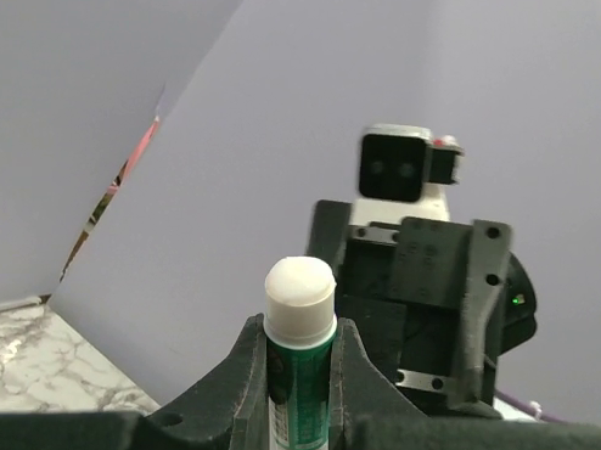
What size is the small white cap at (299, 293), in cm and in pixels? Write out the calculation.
Actual size: about 2.3 cm
Opposite edges: (299, 257), (299, 347)
Size in the image = 347 - 257 = 90 px
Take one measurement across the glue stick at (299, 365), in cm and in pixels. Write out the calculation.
Actual size: about 1.3 cm
Opposite edges: (268, 365), (329, 365)
Size in the image = 329 - 268 = 61 px
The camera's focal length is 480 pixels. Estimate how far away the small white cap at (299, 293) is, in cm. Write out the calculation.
Depth = focal length * actual size / size in the image = 480 * 2.3 / 90 = 12.3 cm
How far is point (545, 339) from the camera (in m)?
0.72
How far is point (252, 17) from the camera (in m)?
0.78
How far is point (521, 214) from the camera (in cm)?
71.7
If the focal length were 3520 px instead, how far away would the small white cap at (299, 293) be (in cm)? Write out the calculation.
Depth = focal length * actual size / size in the image = 3520 * 2.3 / 90 = 90.0 cm
